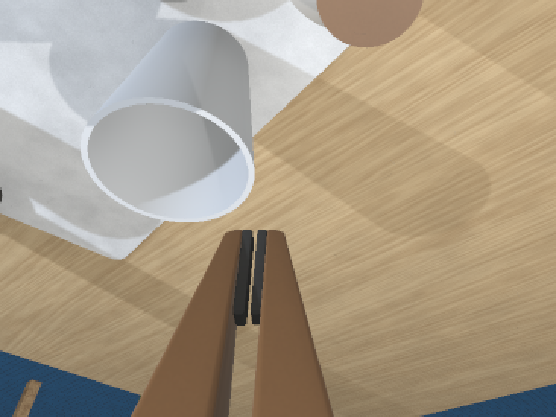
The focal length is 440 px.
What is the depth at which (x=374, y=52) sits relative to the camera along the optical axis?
0.260 metres

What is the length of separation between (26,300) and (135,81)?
40.0cm

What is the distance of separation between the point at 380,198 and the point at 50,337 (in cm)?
44.7

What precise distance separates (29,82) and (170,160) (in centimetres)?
11.5

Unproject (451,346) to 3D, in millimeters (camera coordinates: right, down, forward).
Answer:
(223, 176, 556)

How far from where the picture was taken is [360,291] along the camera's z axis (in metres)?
0.465

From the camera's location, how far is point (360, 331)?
1.745 ft

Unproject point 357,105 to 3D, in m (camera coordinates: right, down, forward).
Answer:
(0.054, -0.069, 0.290)

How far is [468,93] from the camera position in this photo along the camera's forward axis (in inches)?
10.93

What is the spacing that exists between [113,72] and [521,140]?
0.283 m

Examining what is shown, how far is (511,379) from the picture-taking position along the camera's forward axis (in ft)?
2.073

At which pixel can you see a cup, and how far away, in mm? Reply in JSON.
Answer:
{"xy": [175, 142], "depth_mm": 264}

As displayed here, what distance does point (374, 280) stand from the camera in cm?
44.9

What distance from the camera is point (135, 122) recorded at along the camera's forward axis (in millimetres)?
246

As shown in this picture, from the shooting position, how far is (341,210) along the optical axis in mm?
370
